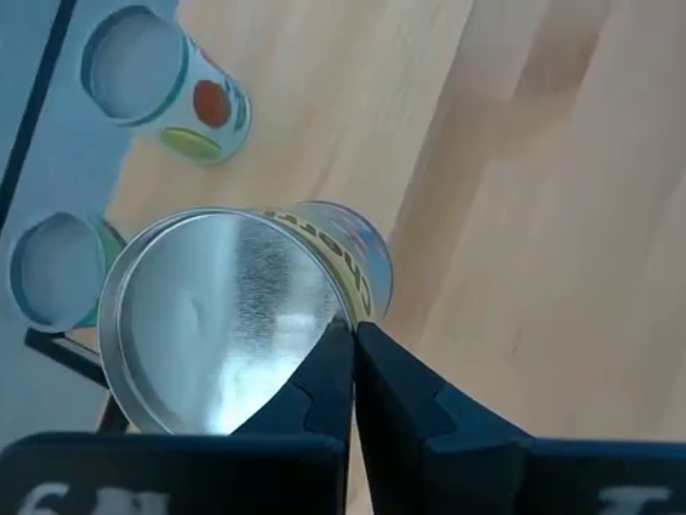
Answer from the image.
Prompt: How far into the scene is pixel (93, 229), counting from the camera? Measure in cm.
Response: 22.6 cm.

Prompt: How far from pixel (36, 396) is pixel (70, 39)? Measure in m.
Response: 1.248 m.

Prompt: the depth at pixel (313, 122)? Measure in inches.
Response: 11.4 in.

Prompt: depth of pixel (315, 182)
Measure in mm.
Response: 286 mm.

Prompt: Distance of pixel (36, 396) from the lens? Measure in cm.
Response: 148.4 cm.

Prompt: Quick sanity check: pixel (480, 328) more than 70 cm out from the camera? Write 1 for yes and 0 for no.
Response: 0

